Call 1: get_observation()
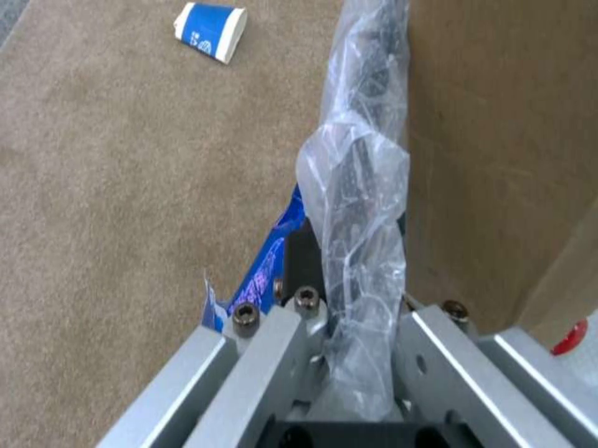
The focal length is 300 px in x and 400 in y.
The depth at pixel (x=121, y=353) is 39.1 centimetres.
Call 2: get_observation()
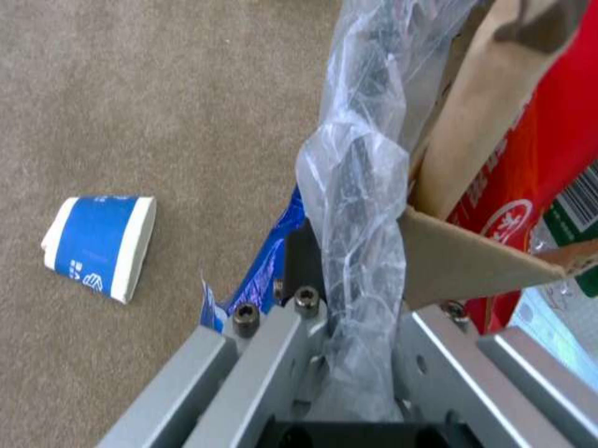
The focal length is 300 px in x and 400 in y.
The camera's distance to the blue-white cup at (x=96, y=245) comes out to 38.3 centimetres.
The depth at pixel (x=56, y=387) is 35.1 centimetres.
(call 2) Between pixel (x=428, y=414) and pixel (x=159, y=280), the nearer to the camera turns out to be pixel (x=428, y=414).
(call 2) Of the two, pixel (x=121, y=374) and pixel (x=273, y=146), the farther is pixel (x=273, y=146).
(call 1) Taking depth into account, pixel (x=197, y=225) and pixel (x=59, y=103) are 30.8 centimetres apart.
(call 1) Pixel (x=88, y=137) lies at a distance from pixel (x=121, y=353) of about 28.3 centimetres.
